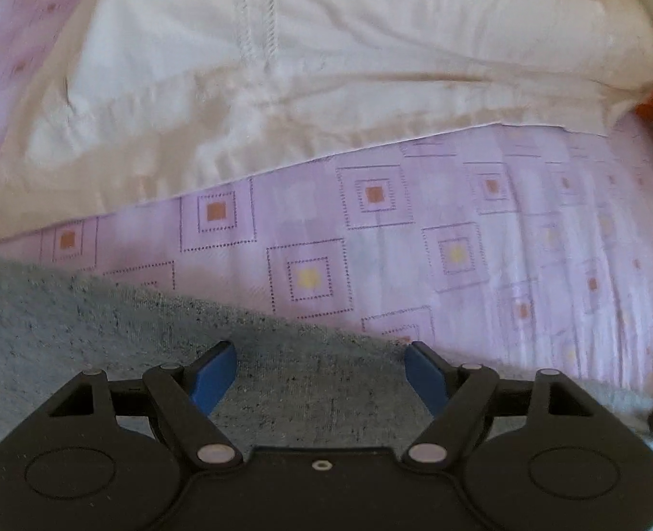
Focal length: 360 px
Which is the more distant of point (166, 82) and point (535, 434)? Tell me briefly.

Farther: point (166, 82)

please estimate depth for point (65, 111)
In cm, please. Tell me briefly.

Estimated at 14.5 cm.

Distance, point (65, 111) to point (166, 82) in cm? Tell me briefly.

It comes to 6.0 cm.

